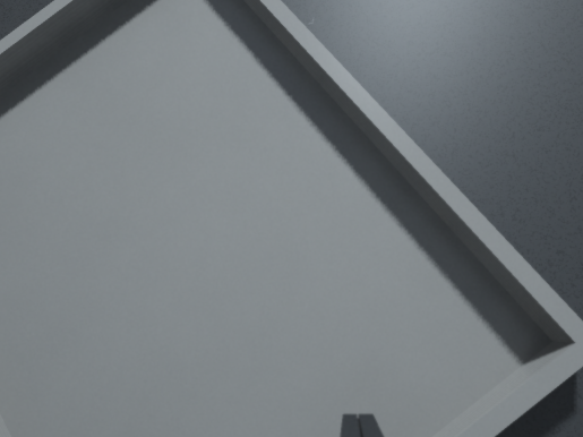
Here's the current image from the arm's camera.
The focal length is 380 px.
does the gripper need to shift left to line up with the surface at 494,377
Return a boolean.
False
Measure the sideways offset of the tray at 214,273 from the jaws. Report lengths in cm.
6.0 centimeters to the left
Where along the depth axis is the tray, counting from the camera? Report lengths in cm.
18.4 centimeters
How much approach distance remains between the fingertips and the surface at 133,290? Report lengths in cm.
8.3 centimeters
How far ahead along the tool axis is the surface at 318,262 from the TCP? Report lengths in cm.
8.0 centimeters
